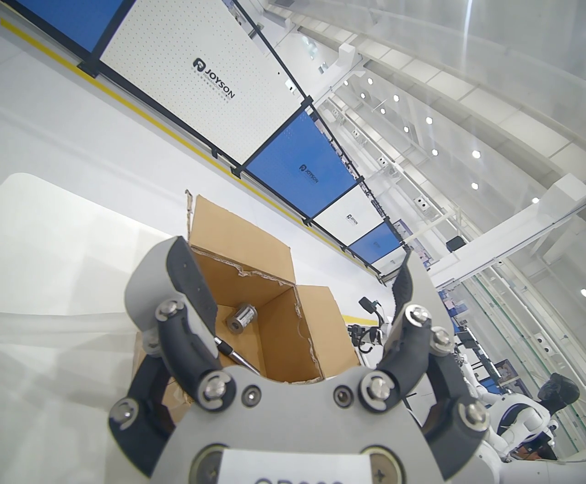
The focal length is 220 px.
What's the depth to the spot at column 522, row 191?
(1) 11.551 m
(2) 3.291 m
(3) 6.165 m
(3)
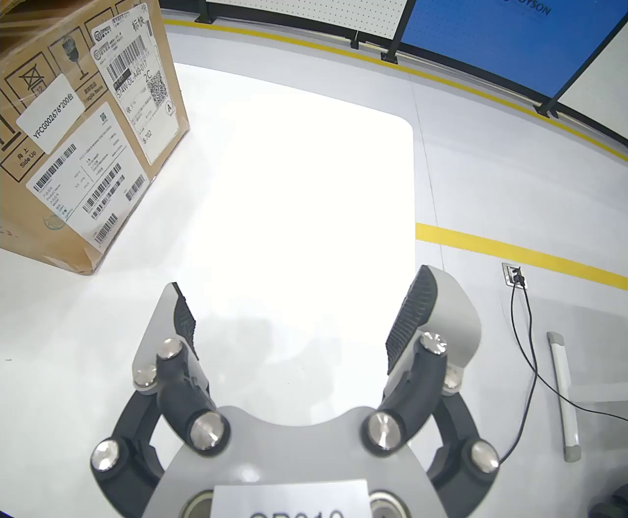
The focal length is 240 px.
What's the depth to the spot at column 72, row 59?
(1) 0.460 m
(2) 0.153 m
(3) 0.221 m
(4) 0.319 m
(2)
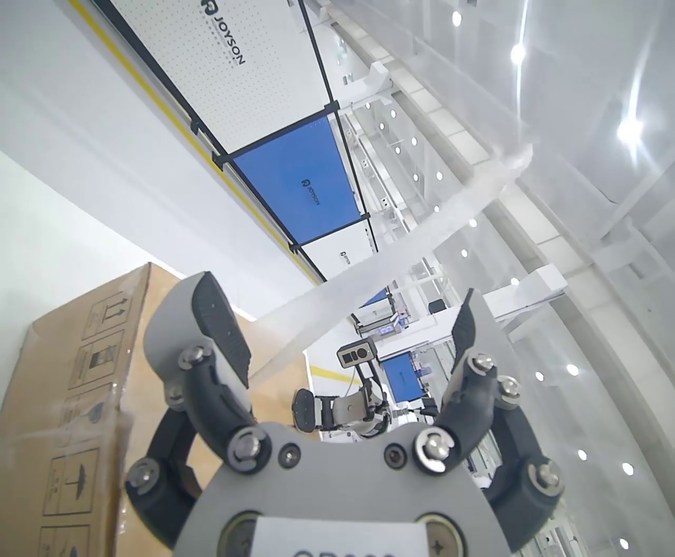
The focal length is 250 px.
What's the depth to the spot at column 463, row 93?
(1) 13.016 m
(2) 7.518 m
(2)
